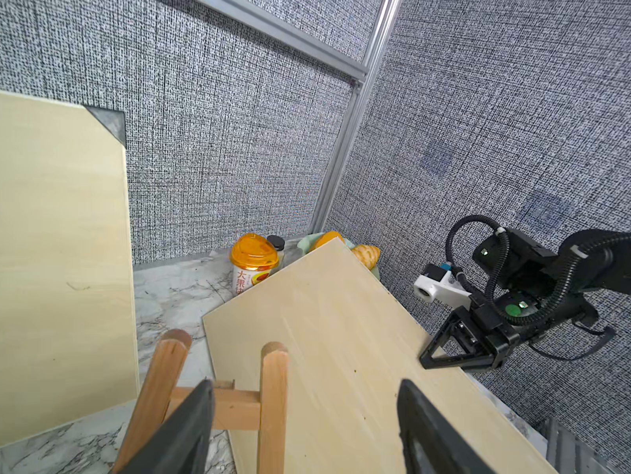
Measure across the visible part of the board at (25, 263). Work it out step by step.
Physical size ≈ 30.2 cm
Endpoints: (25, 96), (25, 437)
Size in the image = 437 - 96 = 341 px
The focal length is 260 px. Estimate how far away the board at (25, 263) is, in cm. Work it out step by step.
Distance = focal length * physical size / size in the image = 260 * 30.2 / 341 = 23.0 cm
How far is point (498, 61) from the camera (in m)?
0.509
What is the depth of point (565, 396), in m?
0.513
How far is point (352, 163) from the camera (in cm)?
78.4
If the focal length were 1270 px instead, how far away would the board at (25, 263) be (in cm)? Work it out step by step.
Distance = focal length * physical size / size in the image = 1270 * 30.2 / 341 = 112.5 cm
